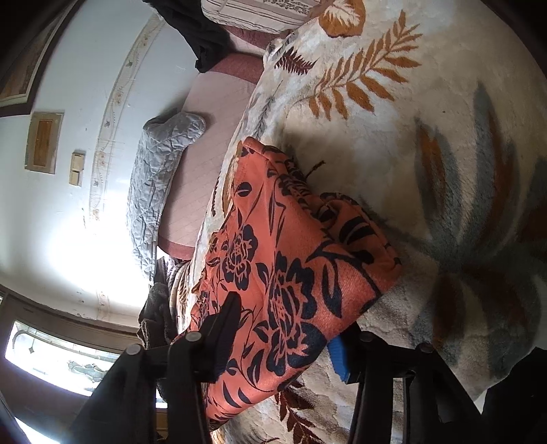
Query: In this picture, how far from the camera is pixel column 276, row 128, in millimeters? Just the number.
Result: 256
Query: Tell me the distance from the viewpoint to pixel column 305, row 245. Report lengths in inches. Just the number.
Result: 3.6
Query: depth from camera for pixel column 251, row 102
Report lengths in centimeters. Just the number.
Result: 47.1
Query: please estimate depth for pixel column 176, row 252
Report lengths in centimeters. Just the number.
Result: 77.2
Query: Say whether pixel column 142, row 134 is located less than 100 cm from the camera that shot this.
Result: Yes.
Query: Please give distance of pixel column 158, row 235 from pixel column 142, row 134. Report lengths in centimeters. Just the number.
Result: 40.6
